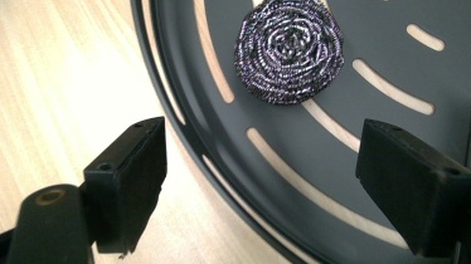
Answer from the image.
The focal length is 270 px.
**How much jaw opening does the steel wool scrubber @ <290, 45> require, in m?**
0.057 m

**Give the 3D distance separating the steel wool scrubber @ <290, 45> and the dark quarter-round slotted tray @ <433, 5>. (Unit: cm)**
11.0 cm

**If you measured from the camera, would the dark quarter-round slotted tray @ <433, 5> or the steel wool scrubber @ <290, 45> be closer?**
the steel wool scrubber

